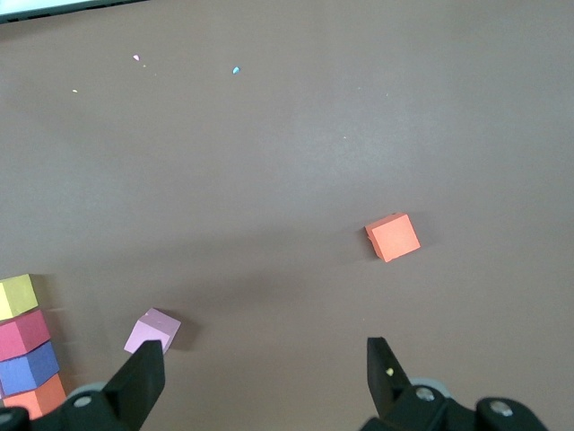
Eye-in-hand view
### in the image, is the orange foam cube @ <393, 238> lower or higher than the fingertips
higher

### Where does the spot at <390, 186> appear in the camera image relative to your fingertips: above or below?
above

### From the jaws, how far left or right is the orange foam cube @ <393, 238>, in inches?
right by 7.1in

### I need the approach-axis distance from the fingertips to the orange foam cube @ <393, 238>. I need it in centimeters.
39.1cm

